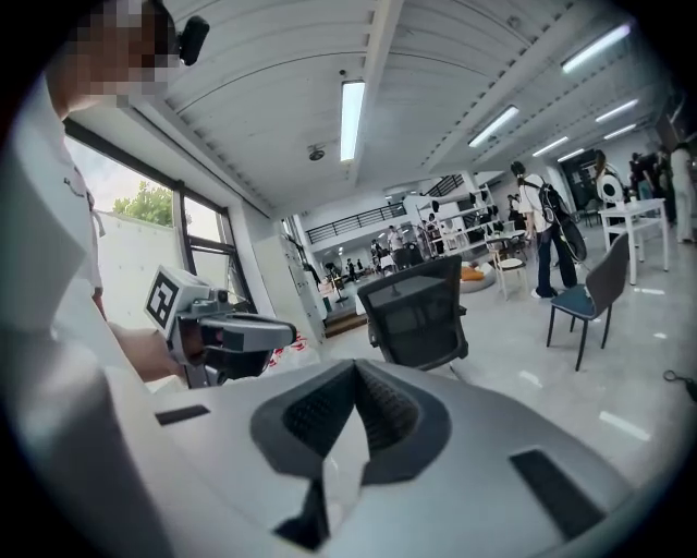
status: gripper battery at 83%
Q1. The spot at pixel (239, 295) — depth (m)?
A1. In this image, the depth of the spot at pixel (239, 295) is roughly 1.98 meters.

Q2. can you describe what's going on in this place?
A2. it's a big, bright indoor space with a white ceiling, a shiny pale floor and windows on the left. someone in a white top is close by on the left next to a gripper-like device, and more people are standing around in the background among chairs, tables and shelves.

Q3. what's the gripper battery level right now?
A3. the gripper battery is at 83%.

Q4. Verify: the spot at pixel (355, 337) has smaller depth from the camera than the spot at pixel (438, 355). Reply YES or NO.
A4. NO

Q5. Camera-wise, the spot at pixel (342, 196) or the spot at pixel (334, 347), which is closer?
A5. For the spot at pixel (342, 196) versus the spot at pixel (334, 347), closer to the camera is the spot at pixel (334, 347).

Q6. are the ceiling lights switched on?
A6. yes, the long ceiling lights are glowing.

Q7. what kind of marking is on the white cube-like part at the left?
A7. it has a black and white square marker pattern, like a fiducial tag.

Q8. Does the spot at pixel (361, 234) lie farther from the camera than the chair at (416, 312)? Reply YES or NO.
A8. YES

